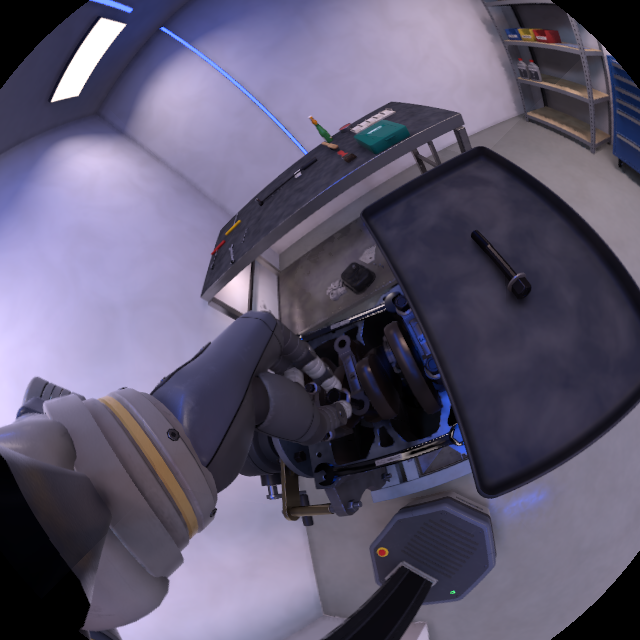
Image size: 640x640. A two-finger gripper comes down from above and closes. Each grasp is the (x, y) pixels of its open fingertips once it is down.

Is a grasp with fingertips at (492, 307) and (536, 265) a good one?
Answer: Yes

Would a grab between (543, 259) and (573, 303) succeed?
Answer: No

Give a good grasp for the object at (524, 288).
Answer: [[507, 273], [532, 309]]

